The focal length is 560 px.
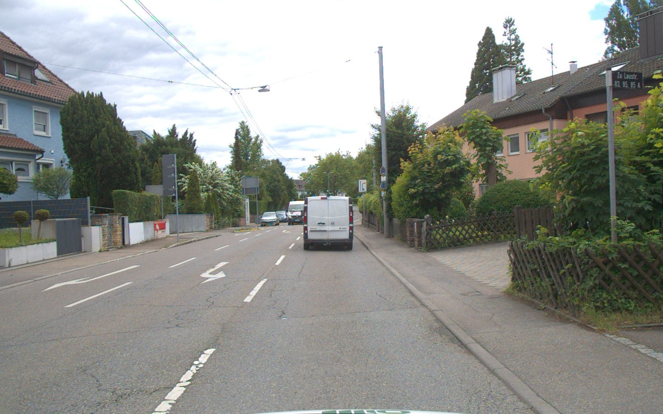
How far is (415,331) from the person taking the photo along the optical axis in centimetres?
694

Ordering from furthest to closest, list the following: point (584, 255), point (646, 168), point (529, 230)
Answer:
point (529, 230)
point (646, 168)
point (584, 255)

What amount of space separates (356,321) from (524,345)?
236 cm

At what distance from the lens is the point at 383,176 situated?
85.9 feet

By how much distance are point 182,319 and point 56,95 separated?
2880cm

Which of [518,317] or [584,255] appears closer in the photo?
[584,255]

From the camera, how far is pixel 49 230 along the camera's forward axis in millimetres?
19340

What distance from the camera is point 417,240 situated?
19.1 metres

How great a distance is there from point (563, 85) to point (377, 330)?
29.0 meters

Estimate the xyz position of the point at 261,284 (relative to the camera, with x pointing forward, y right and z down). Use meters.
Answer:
(11.28, -1.53, 1.56)

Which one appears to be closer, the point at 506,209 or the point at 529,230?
the point at 529,230

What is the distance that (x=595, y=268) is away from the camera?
6790mm

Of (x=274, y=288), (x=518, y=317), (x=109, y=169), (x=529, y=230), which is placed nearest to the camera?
(x=518, y=317)

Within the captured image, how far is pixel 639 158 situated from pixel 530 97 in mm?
27289

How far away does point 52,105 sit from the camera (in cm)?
3160

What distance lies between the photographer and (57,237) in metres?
19.3

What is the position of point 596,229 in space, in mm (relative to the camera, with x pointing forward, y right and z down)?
(7818, 3642, 353)

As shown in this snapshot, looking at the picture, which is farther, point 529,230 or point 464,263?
point 464,263

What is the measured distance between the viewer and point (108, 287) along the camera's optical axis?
11529mm

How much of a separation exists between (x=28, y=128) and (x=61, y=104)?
101 inches

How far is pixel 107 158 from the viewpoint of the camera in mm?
27673

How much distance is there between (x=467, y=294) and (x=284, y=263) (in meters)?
7.13

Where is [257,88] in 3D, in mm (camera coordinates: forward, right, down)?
(26499, -3765, -5236)
